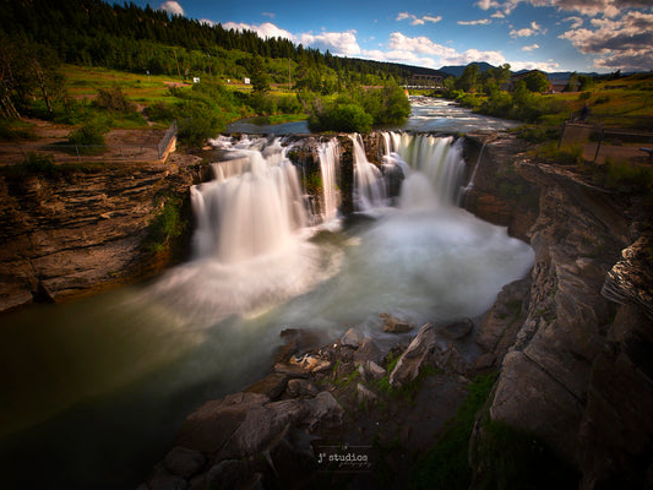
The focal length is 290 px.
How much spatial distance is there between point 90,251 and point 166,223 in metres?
3.30

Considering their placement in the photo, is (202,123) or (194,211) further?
(202,123)

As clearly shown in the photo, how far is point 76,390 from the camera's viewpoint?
992cm

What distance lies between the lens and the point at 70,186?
1276 centimetres

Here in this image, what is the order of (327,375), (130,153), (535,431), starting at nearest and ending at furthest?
(535,431), (327,375), (130,153)

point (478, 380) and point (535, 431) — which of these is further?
point (478, 380)

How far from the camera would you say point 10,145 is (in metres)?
15.2

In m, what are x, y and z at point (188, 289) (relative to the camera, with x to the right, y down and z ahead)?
(-6.60, 2.13, 14.29)

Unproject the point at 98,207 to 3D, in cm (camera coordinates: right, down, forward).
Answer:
(-1015, -167, 1345)

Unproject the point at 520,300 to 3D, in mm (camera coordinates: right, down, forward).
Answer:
(7252, 2082, 10832)

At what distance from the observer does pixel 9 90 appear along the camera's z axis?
22.1 m

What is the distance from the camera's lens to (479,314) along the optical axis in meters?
12.0

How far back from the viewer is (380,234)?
19.2m

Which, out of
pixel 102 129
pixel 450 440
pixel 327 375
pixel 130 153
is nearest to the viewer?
pixel 450 440

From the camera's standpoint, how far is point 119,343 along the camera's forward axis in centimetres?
1154

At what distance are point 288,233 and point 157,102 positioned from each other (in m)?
27.0

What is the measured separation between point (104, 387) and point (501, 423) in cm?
1161

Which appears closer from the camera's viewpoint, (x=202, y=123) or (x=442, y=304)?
(x=442, y=304)

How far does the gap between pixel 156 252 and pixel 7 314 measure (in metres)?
5.78

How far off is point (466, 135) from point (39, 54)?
34125mm

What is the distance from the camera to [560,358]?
581 cm

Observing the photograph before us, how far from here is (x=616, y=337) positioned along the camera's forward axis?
4286 millimetres

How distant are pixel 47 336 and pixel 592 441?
1661cm
